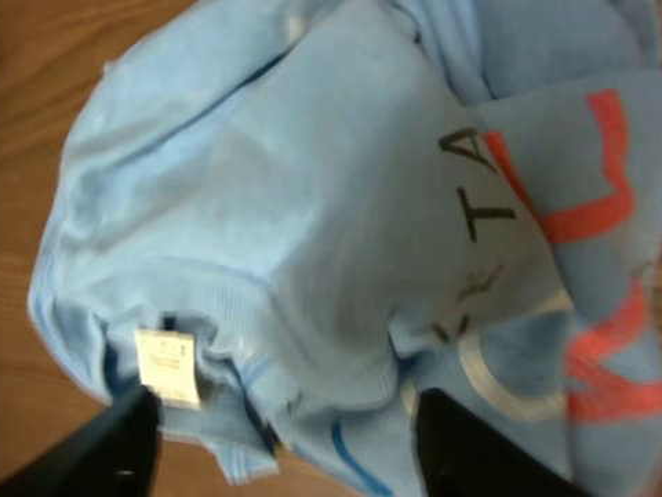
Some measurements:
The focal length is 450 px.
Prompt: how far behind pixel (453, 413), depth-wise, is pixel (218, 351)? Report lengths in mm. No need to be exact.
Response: Looks like 87 mm.

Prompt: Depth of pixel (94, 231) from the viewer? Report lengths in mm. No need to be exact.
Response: The depth is 169 mm.

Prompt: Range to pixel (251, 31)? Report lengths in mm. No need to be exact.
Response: I'd estimate 151 mm.

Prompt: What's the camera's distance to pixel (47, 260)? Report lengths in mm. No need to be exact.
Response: The depth is 177 mm.

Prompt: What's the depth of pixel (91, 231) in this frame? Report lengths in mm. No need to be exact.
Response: Maybe 169 mm.

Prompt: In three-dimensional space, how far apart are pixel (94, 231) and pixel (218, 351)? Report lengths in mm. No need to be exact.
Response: About 69 mm.

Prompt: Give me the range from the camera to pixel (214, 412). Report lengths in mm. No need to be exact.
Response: The depth is 178 mm.

